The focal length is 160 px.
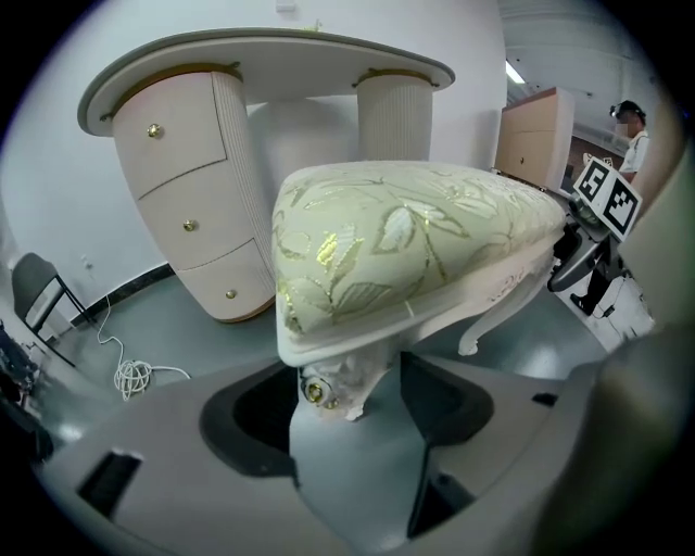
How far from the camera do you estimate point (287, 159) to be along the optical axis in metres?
0.706

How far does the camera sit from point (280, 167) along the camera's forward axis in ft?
2.370

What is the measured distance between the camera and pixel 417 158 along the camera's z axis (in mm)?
490

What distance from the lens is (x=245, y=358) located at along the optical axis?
427 mm

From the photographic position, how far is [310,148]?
709 millimetres

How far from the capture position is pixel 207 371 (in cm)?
38.1

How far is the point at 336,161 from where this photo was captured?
794mm
